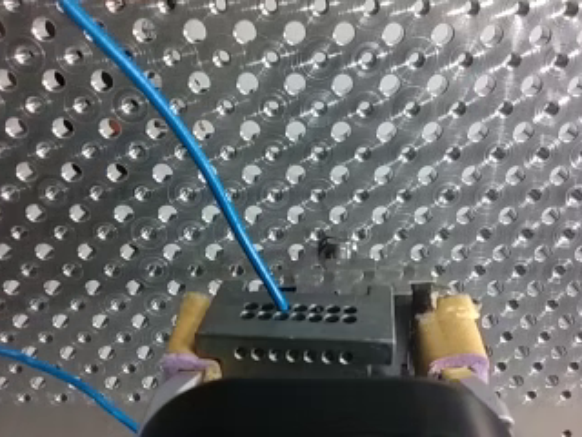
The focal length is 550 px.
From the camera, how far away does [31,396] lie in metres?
0.306

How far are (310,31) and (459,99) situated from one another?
0.070 metres

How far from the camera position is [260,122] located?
241 mm

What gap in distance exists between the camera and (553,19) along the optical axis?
221 mm

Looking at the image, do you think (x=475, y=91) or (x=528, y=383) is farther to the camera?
(x=528, y=383)

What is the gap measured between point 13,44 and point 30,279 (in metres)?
0.111

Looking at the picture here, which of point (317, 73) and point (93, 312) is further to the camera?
point (93, 312)

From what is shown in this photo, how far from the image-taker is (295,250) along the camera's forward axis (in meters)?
0.268

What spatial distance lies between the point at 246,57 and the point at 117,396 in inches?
7.73

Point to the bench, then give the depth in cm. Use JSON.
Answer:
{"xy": [522, 182], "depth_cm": 25.1}

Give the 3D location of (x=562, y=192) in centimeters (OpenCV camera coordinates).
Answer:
(12.8, -1.2, 25.2)

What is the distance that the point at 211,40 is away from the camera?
0.747 feet

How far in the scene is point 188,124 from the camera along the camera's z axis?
0.243 m

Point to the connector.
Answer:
(297, 330)

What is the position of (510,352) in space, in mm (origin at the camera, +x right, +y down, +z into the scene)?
(119, 73, 290)

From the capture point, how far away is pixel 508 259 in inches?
10.52

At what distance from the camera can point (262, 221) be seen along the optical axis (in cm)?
26.1

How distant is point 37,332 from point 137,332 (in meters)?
0.050
